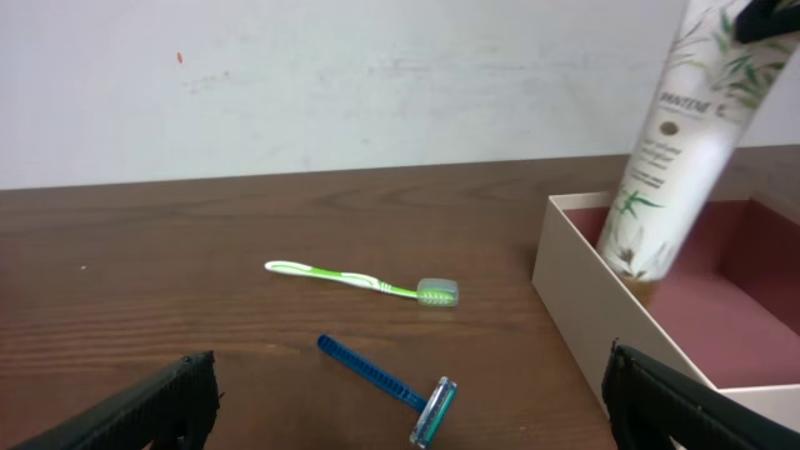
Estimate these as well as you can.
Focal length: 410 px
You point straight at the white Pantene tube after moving 6.9 inches to the right and 2.0 inches up.
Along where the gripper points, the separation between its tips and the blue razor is 4.3 inches.
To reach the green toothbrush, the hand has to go right.
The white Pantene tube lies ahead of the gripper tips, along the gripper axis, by 6.5 inches.
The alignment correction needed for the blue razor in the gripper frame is 0.8 inches to the right and 5.8 inches down.
